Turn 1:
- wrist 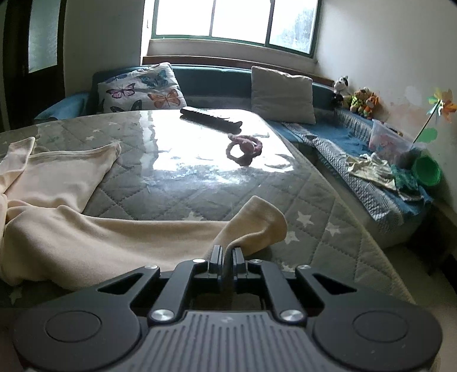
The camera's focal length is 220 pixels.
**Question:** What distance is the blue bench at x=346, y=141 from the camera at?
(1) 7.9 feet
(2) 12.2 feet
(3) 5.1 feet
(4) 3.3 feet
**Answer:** (3)

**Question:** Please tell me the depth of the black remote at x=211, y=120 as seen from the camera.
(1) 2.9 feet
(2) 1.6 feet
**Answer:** (2)

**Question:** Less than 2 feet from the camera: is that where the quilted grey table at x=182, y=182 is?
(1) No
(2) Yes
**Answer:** (2)

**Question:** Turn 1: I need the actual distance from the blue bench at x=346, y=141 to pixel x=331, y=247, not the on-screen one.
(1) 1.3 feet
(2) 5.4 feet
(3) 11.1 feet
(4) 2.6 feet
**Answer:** (2)

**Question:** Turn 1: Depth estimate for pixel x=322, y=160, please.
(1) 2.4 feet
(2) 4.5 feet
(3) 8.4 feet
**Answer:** (2)

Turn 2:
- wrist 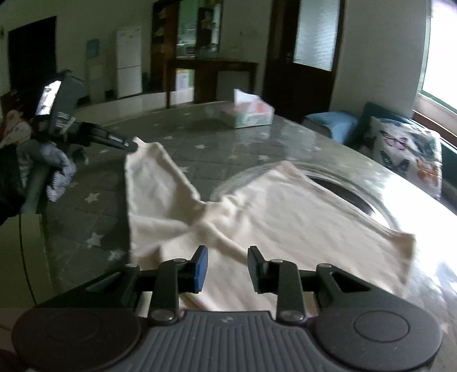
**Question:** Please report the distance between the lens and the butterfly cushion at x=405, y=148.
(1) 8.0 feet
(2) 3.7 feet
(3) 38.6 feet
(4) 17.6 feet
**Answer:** (2)

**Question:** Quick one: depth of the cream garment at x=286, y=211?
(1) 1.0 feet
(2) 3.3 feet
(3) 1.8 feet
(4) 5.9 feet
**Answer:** (1)

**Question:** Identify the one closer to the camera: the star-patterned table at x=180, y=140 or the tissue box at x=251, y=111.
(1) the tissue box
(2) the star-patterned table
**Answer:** (2)

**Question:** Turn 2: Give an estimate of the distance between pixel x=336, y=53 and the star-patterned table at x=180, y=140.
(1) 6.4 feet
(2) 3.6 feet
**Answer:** (1)

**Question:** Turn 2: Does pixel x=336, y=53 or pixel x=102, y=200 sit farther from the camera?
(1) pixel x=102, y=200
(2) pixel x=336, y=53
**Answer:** (2)

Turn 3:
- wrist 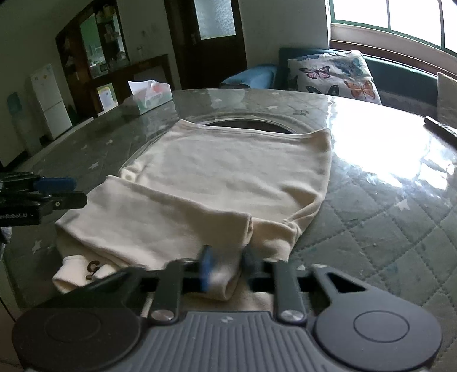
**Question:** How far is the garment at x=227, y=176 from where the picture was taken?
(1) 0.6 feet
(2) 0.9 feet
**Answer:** (2)

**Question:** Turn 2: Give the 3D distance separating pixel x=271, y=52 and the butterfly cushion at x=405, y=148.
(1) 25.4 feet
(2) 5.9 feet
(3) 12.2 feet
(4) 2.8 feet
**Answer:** (2)

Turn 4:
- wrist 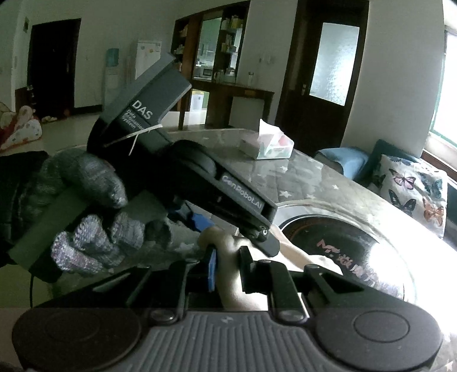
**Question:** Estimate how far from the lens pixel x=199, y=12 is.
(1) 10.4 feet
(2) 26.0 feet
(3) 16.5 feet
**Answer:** (1)

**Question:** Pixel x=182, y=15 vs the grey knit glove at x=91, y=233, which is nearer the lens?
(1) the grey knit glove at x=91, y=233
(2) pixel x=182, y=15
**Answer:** (1)

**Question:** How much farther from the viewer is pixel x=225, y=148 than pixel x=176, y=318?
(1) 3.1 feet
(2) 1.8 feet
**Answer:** (2)

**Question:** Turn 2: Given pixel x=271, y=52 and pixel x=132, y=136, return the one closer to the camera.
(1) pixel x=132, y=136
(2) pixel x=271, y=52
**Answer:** (1)

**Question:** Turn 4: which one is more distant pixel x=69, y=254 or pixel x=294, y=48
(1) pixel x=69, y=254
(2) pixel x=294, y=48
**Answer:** (2)

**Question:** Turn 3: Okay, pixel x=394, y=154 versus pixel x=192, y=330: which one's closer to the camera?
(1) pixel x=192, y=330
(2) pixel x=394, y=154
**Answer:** (1)

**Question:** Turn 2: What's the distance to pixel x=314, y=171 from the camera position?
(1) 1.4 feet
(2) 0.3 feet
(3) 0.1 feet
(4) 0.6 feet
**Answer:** (1)

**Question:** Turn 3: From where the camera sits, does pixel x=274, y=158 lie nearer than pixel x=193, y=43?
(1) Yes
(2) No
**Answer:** (1)

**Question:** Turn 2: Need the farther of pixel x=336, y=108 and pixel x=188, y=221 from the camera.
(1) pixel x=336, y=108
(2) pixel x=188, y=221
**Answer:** (1)

